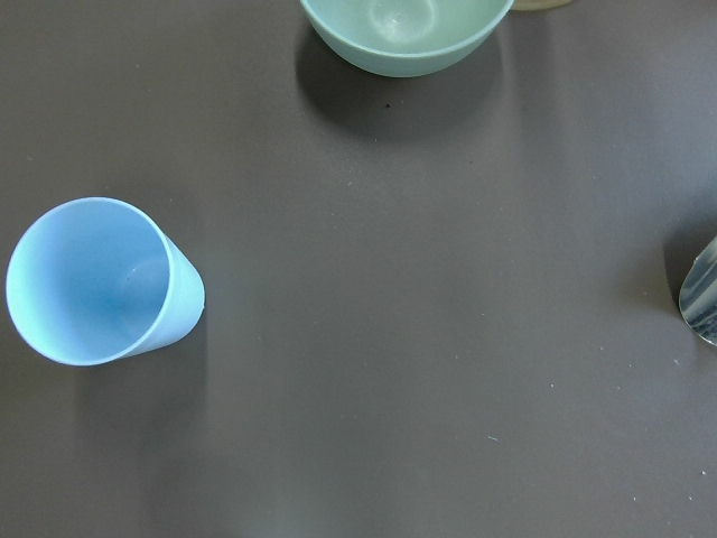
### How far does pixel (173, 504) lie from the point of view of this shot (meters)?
0.293 m.

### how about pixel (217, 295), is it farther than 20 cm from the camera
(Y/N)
Y.

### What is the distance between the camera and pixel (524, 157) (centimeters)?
33.0 cm.

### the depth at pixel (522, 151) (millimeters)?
331 mm.

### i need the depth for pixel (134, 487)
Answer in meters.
0.295 m.

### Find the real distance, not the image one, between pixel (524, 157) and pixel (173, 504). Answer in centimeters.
29.6 cm.

